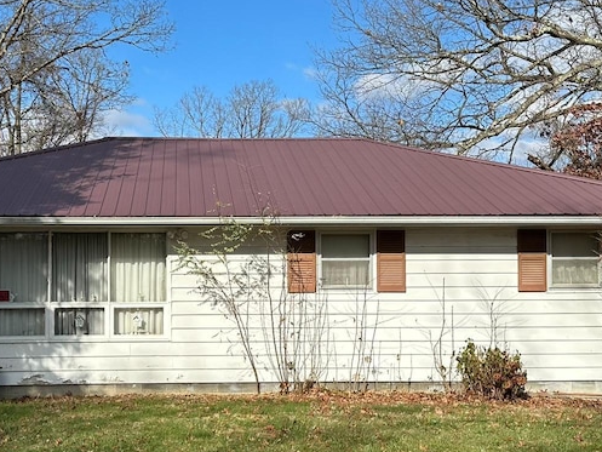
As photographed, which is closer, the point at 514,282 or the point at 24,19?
the point at 514,282

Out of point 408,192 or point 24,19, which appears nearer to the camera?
point 408,192

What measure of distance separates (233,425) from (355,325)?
3.38 m

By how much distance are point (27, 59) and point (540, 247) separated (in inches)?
873

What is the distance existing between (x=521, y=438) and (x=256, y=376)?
4093 millimetres

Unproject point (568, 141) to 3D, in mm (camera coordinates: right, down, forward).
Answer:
(6430, -2017, 18313)

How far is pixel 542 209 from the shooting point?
10888mm

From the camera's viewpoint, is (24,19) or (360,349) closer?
(360,349)

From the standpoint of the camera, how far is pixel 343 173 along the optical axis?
40.2 feet

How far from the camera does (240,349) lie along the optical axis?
10515 mm

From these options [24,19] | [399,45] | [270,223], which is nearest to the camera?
[270,223]

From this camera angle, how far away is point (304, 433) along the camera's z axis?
757 centimetres

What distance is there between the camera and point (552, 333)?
11212 millimetres

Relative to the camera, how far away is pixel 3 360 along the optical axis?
32.1 feet

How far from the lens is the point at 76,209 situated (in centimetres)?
989

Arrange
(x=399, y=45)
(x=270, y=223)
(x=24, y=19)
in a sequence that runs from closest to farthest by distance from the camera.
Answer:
(x=270, y=223)
(x=399, y=45)
(x=24, y=19)

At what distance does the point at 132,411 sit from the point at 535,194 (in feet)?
23.0

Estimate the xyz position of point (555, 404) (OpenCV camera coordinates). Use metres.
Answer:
(3.49, 2.49, 10.16)

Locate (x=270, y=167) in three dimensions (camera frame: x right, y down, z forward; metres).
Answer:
(-0.56, -1.00, 12.49)

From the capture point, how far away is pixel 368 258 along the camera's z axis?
429 inches

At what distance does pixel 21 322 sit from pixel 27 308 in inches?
9.2

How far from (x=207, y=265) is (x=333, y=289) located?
1.93 metres

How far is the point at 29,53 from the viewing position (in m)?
26.9
